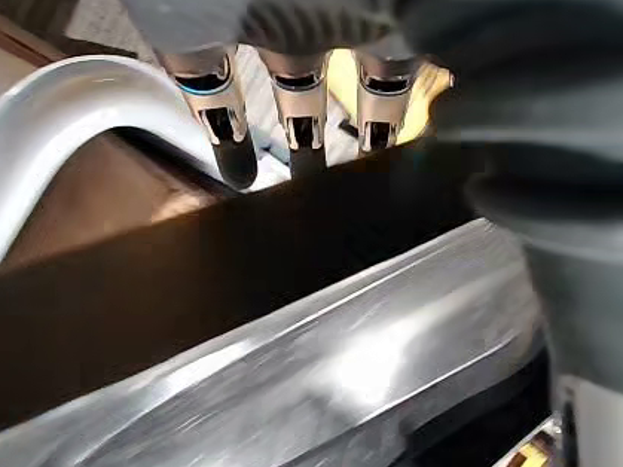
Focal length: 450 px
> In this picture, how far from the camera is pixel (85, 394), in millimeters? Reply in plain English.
Along the camera's viewing axis, pixel (85, 394) is 84 mm out.
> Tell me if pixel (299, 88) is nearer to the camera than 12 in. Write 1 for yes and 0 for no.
1
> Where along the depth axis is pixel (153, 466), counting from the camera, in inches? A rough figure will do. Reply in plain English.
Pixel (153, 466) lies at roughly 4 in from the camera.
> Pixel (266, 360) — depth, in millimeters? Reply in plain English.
The z-distance from the camera to pixel (266, 360) is 101 mm.
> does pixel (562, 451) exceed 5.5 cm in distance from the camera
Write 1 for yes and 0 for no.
1
